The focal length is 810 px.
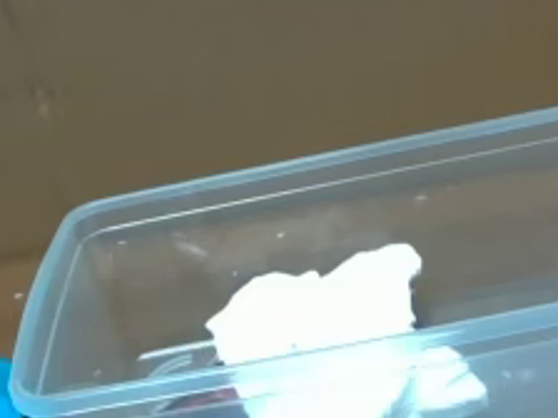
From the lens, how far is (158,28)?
578 mm

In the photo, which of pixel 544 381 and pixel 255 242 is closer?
pixel 544 381

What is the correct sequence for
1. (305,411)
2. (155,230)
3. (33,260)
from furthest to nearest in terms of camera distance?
(33,260) → (155,230) → (305,411)

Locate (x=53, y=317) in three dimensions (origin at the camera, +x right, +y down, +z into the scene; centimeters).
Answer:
(-9.9, 4.8, 34.7)

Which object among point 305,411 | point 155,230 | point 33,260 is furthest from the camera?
point 33,260

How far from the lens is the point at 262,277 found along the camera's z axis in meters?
0.452

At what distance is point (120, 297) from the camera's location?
44.8cm

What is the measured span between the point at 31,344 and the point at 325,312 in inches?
6.43

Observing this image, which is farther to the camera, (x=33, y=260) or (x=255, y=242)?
(x=33, y=260)

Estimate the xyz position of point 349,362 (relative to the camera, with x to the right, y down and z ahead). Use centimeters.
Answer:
(2.4, 5.3, 27.8)

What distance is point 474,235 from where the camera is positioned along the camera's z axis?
465 mm

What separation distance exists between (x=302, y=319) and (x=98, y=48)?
277 mm

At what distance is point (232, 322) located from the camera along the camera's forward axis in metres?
0.422

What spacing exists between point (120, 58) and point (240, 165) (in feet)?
0.396

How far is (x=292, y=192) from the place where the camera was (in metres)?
0.442

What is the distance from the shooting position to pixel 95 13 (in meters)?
0.571

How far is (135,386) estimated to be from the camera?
0.281 m

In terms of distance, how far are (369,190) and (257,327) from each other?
0.098m

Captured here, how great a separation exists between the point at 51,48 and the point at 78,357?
0.957ft

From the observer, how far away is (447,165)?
446 millimetres

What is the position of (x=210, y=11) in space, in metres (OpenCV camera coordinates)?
(-0.050, -0.139, 0.575)
